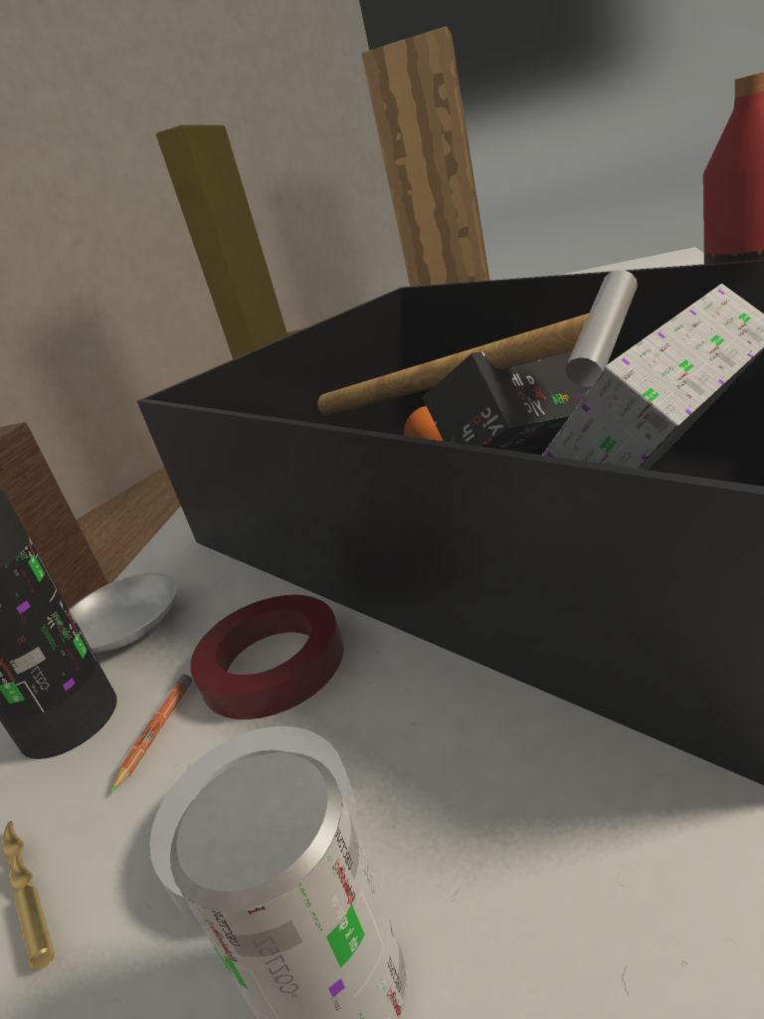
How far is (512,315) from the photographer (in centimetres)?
78.7

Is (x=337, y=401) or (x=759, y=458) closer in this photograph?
(x=759, y=458)

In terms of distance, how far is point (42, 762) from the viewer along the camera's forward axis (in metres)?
0.487

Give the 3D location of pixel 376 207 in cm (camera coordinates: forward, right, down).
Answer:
(520.0, -4.3, -235.0)

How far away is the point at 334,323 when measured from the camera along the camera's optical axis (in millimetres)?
822

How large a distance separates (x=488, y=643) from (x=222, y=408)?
0.428 meters

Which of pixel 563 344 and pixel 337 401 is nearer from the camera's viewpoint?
pixel 563 344

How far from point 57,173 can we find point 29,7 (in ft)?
2.274

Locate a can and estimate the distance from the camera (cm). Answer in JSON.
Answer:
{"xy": [288, 893], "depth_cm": 22.4}

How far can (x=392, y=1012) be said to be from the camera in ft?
0.917

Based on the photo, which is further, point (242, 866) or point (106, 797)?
point (106, 797)

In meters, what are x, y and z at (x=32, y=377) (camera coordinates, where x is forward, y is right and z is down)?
(3.184, -1.667, -0.628)

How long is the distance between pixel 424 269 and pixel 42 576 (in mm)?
2628

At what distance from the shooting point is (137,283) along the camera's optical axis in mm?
3592

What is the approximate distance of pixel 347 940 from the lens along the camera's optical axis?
0.816 feet

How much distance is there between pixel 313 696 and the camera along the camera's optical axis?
482 mm

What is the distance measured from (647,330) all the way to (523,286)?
0.151m

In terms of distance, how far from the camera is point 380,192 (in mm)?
5224
